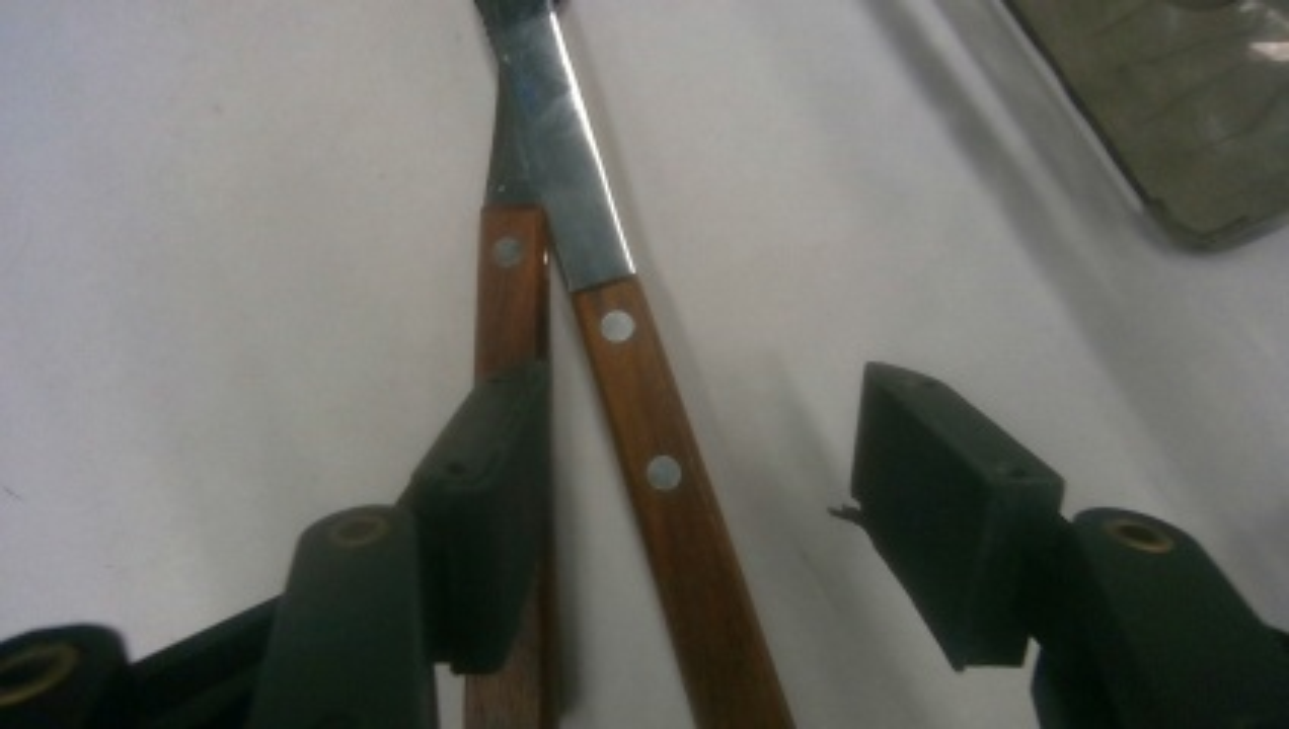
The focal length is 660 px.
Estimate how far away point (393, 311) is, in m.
0.137
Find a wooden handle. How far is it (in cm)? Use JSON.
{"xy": [718, 642], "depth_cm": 9.5}
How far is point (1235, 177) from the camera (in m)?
0.108
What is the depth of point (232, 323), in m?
0.139
